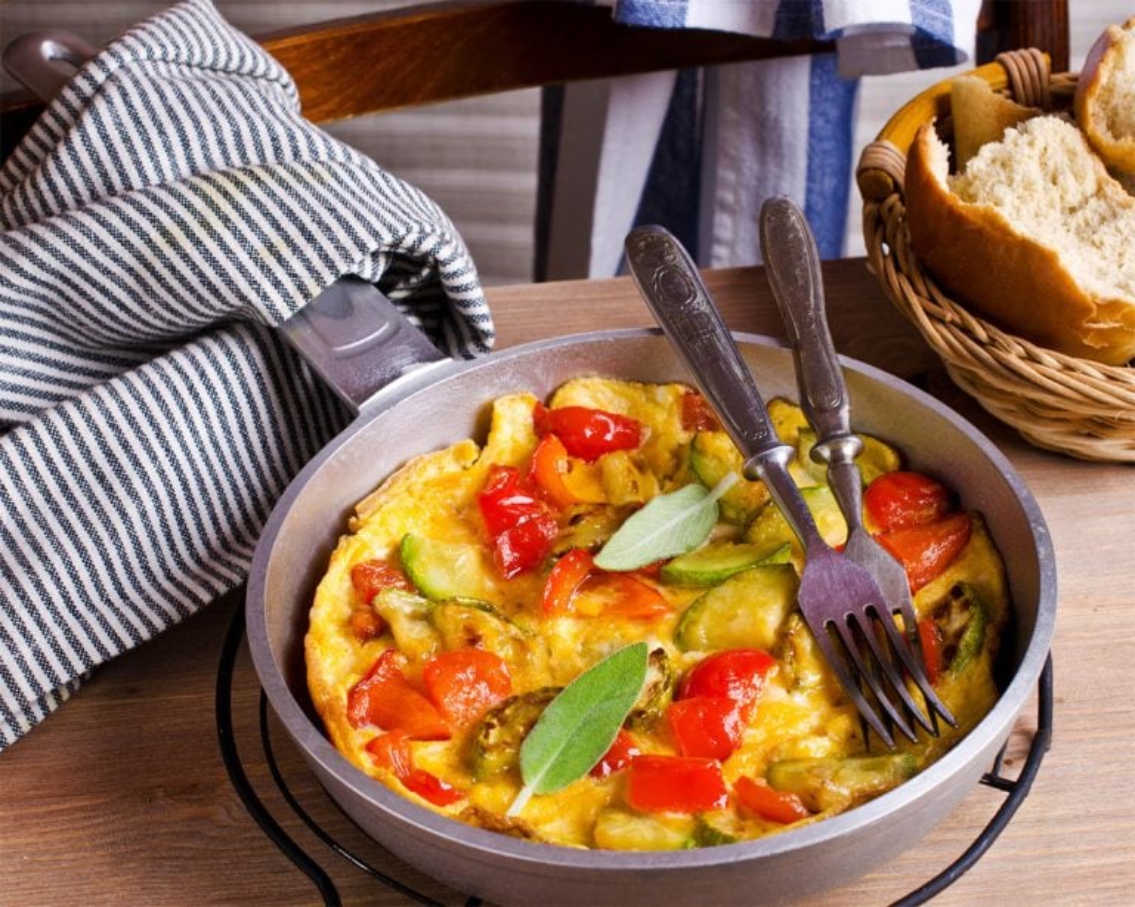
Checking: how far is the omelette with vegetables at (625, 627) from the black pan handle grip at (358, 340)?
Around 6 in
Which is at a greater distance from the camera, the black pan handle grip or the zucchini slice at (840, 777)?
The black pan handle grip
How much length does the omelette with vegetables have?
Around 9 in
